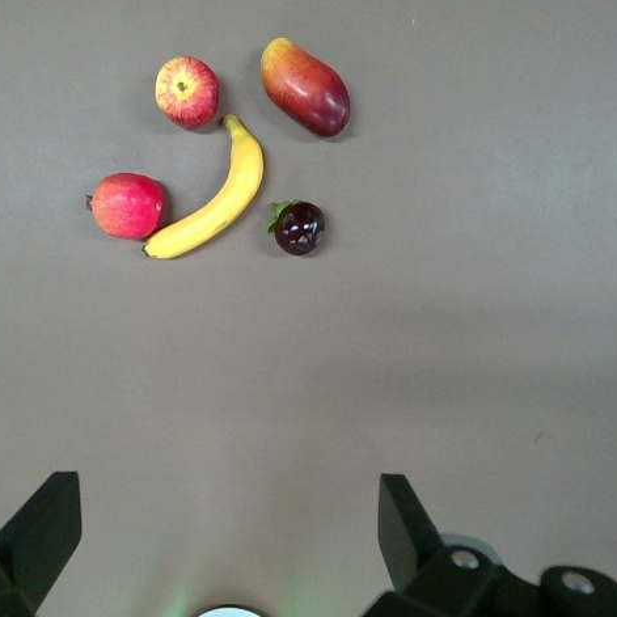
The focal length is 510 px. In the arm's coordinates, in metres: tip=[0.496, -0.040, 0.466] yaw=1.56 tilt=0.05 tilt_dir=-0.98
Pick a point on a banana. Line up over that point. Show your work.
Banana: pixel (202, 224)
Going straight down, the gripper lands at: (269, 313)
Offset right in the picture ≈ -0.073 m
Offset up in the picture ≈ 0.109 m
Picture right, in the arm's axes = (cos(yaw), sin(yaw)) = (cos(1.56), sin(1.56)) = (0.011, 1.000)
Picture up, in the arm's axes = (-sin(yaw), cos(yaw)) = (-1.000, 0.011)
Move = offset right × picture right + offset up × picture up = -0.073 × (0.011, 1.000) + 0.109 × (-1.000, 0.011) = (-0.110, -0.072) m
Goal = tip + move = (0.496, -0.040) + (-0.110, -0.072) = (0.386, -0.112) m
Length of the move = √((-0.110)² + (-0.072)²) = 0.131 m
Lined up before moving (within 0.02 m)? 0.131 ≥ 0.02, so no
